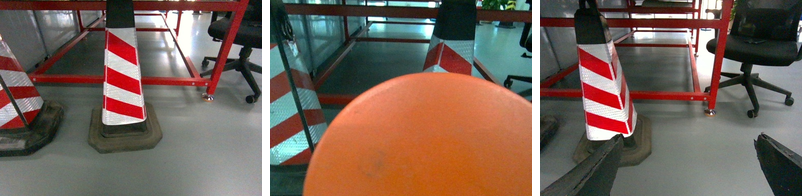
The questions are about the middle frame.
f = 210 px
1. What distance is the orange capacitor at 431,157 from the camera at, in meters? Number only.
0.073
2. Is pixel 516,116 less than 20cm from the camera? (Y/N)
Y
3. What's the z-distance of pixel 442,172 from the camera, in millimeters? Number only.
70
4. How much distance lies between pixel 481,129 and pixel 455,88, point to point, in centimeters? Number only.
2.1
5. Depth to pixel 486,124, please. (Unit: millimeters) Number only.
79
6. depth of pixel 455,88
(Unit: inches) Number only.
3.5
